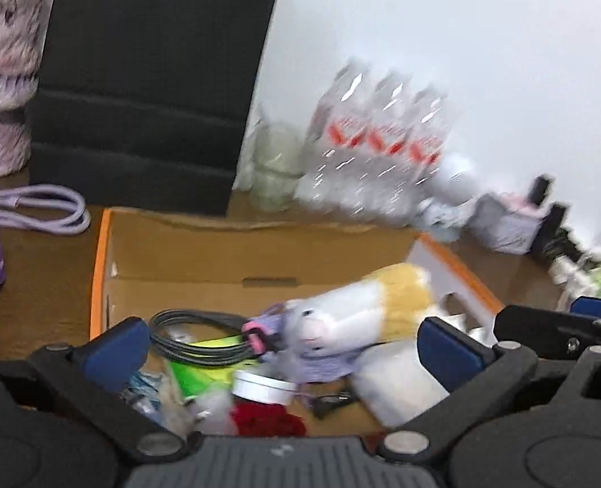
Q: Is the open cardboard box at (230, 245) nearer than 60 cm to the camera or not?
A: yes
Q: Can you estimate how far the small white jar at (264, 387) is from the black paper bag at (150, 76), in centimetres? No need to be exact. Just the number.
A: 35
Q: What distance separates point (373, 218) from point (309, 239), in centimetres? No need to be exact. Just the number.
A: 27
Q: Need depth of the black paper bag at (150, 76) from the camera. (in centimetres) No need to be exact. Just the number.
A: 42
Q: What depth does the camera see point (340, 343) at, in centimetres? No need to be exact. Just the number.
A: 31
